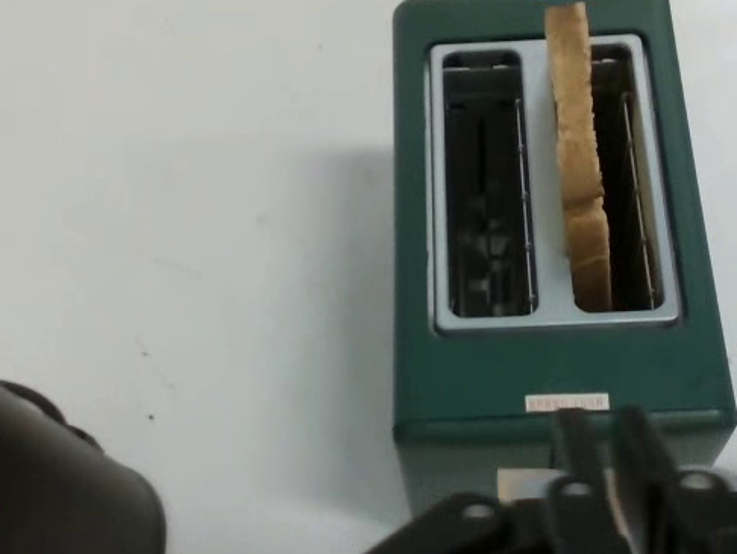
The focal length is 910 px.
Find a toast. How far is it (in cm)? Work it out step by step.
Pixel: (581, 169)
Opposite edges: (556, 160), (597, 156)
Apparent span = sqrt((597 - 556)**2 + (160 - 156)**2) = 41 px
Physical span ~ 1.5 cm
Depth = focal length * physical span / apparent span = 910 * 1.5 / 41 = 33.3 cm
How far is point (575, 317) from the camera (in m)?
0.348
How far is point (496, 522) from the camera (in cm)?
14.0
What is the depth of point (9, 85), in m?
0.624
